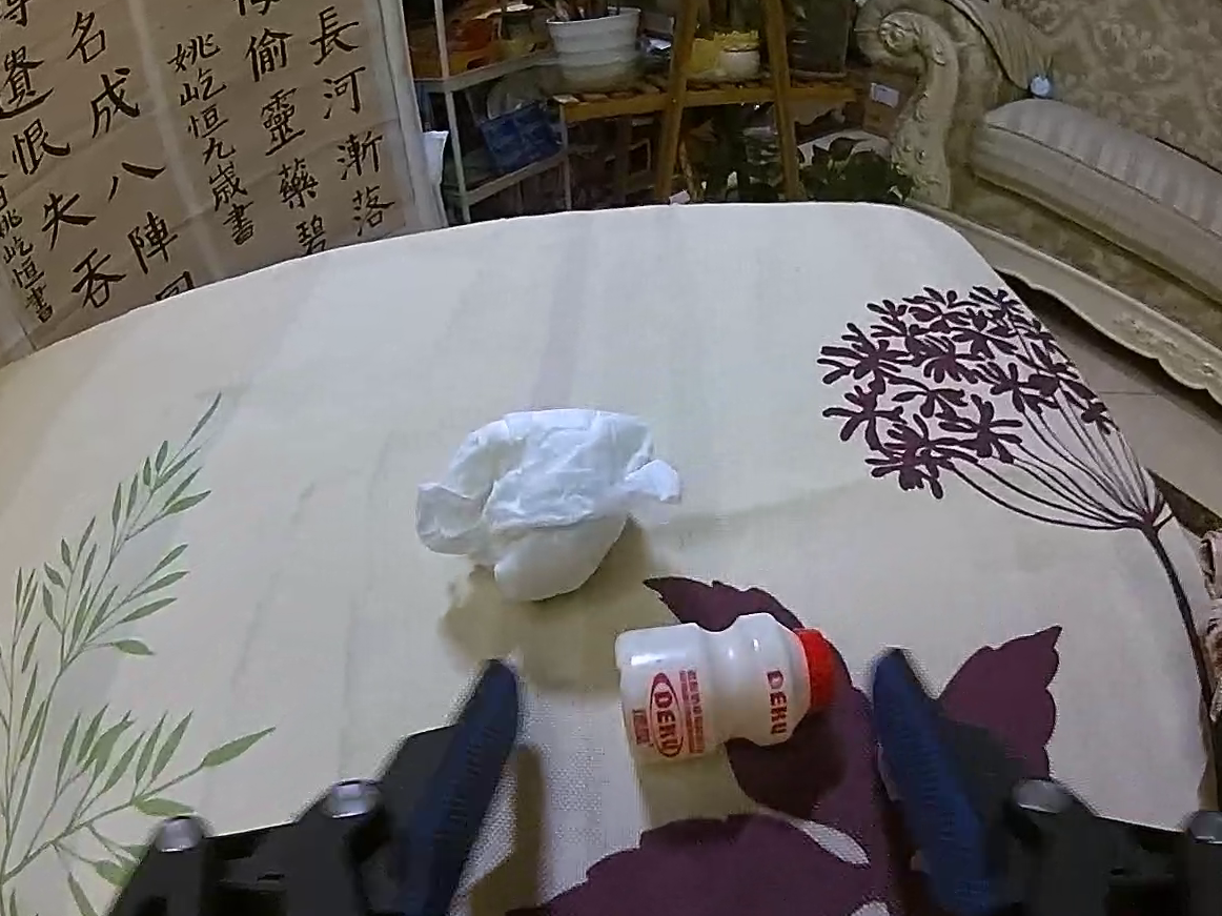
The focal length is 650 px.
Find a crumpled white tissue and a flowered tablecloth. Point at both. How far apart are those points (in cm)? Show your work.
Crumpled white tissue: at (545, 502), depth ~ 12.6 cm
Flowered tablecloth: at (319, 391), depth ~ 19.7 cm
Difference in the image plane ~ 11.0 cm
Depth difference = 19.7 - 12.6 = 7.1 cm
Distance = sqrt(difference in the image plane**2 + depth difference**2) = sqrt(11.0**2 + 7.1**2) = 13.1 cm
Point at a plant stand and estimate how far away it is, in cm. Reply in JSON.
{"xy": [675, 61], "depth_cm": 84.0}
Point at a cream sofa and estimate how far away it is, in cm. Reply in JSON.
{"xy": [1202, 202], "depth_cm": 88.5}
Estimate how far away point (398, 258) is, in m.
0.26
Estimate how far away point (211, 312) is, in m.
0.24
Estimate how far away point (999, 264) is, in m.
1.28
